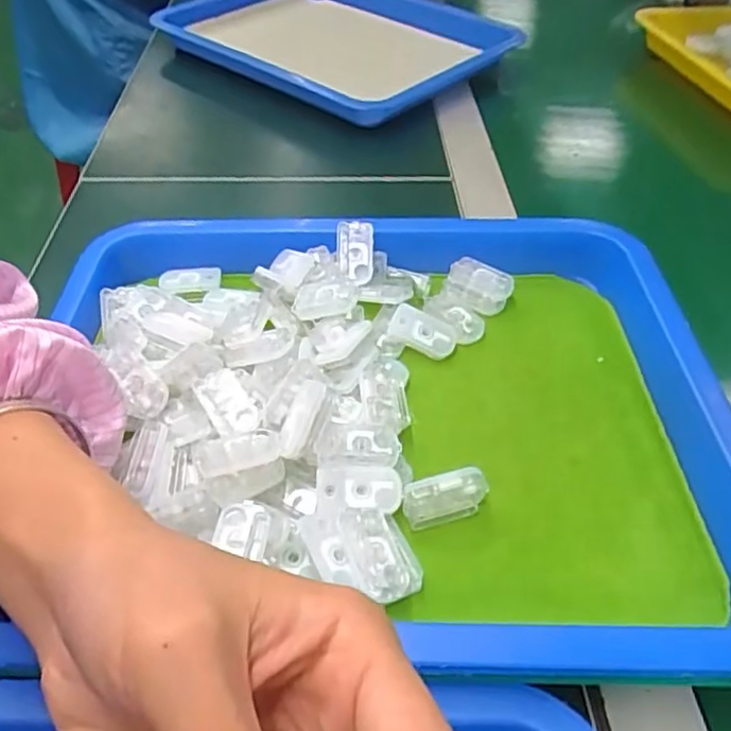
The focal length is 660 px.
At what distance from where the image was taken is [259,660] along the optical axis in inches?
5.84

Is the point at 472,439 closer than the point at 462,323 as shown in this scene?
Yes

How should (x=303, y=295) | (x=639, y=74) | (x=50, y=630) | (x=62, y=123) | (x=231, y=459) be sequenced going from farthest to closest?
(x=62, y=123) > (x=639, y=74) > (x=303, y=295) > (x=231, y=459) > (x=50, y=630)

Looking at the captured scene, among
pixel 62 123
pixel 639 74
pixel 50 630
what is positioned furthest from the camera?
pixel 62 123

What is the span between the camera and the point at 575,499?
310 mm

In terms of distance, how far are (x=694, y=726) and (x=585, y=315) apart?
209 mm

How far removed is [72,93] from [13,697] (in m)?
1.216

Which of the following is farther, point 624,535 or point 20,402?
point 624,535

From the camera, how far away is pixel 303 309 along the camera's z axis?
1.192ft

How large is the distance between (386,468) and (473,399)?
0.260ft

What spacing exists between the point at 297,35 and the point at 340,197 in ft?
1.272

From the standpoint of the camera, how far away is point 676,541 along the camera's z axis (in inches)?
11.37

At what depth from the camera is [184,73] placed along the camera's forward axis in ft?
2.174

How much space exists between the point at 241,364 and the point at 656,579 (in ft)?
0.684

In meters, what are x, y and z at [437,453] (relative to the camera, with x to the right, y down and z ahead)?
(0.036, 0.043, 0.333)

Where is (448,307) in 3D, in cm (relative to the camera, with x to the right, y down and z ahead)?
(4.8, -3.4, 38.4)

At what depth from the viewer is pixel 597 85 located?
1184mm

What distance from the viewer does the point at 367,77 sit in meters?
0.840

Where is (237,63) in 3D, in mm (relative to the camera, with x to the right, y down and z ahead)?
(-126, -297, 632)

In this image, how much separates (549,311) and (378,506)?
0.179m

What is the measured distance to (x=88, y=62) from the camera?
110.9 cm

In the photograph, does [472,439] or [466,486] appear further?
[472,439]

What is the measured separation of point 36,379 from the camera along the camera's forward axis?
24.3 cm
